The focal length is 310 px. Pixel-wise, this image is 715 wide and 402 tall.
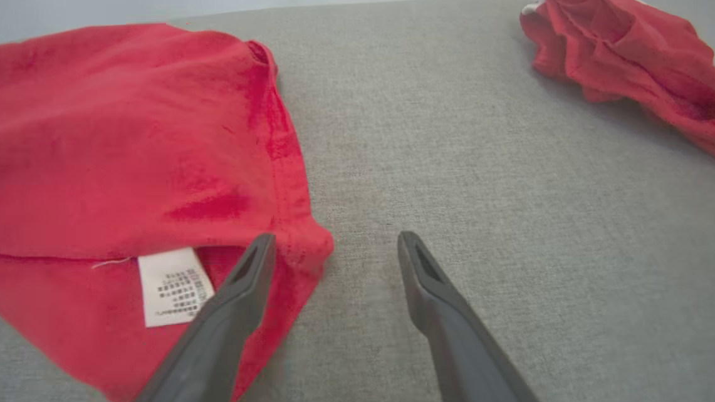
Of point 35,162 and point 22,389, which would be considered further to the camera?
point 35,162

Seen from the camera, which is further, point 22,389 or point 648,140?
point 648,140

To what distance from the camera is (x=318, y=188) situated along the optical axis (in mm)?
163

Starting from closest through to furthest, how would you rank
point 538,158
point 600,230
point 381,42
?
point 600,230 → point 538,158 → point 381,42

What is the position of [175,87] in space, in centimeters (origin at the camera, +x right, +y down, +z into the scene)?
(-9.3, -5.8, 15.9)

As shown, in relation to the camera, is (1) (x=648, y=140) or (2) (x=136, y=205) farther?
(1) (x=648, y=140)

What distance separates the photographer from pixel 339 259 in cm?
14.0

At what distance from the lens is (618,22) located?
0.181m

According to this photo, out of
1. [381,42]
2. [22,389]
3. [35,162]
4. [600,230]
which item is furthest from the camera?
[381,42]

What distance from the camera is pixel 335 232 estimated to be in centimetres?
14.8

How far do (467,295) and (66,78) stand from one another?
26.5 centimetres

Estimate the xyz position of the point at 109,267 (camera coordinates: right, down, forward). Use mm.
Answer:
(-105, 28, 122)

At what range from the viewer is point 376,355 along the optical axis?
0.386ft

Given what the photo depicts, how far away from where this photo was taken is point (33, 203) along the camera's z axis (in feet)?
0.418

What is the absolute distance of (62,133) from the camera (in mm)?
132

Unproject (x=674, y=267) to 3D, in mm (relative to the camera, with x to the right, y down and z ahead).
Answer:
(154, 32, 144)

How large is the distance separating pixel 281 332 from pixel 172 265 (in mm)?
53

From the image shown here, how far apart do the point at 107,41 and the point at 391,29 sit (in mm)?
222

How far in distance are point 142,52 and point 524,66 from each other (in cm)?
27.0

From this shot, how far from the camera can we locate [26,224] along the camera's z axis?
12.4 centimetres

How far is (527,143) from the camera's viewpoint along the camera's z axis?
0.190 m

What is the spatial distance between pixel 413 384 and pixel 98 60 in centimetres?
26.4

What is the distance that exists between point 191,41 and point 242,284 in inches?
7.44
